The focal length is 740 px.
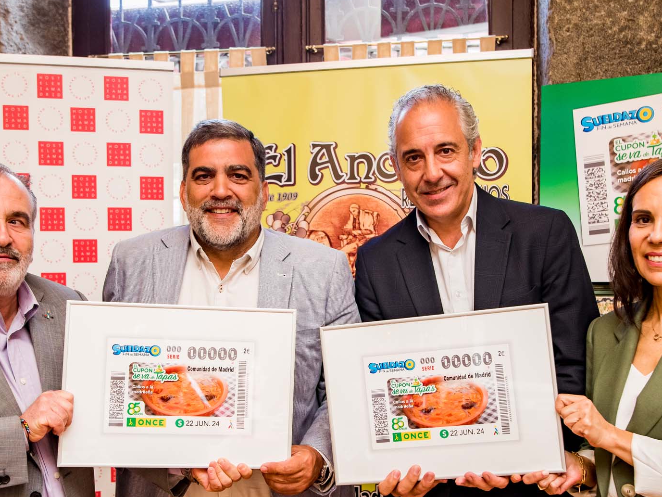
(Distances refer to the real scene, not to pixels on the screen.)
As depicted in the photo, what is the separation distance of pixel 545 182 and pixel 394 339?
5.13 ft

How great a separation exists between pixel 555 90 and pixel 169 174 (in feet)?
5.38

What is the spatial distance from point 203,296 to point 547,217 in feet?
3.31

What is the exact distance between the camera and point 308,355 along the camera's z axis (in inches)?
84.0

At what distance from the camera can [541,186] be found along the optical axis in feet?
10.4

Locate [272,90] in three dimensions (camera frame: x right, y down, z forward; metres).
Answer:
(-0.26, -0.69, 3.35)

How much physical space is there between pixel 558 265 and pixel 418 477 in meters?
0.69

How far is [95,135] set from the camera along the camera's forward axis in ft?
10.1

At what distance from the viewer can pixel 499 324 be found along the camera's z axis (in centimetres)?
185

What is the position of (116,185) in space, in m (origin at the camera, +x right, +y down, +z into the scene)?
(-0.89, -0.26, 3.09)

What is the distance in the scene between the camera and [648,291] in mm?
1937

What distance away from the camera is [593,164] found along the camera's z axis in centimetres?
305

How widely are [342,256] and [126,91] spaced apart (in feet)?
4.61

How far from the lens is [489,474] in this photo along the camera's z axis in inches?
71.6

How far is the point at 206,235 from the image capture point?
7.08 feet

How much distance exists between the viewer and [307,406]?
2.14 metres

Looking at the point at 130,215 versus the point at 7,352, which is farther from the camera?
the point at 130,215

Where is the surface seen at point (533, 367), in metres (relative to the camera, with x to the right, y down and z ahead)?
(0.50, 0.29, 1.83)

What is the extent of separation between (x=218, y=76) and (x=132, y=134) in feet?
1.93

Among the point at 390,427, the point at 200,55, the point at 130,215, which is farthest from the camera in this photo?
the point at 200,55

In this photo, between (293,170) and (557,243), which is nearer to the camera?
(557,243)

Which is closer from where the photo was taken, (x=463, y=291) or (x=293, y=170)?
(x=463, y=291)

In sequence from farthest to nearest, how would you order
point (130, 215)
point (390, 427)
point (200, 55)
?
point (200, 55), point (130, 215), point (390, 427)
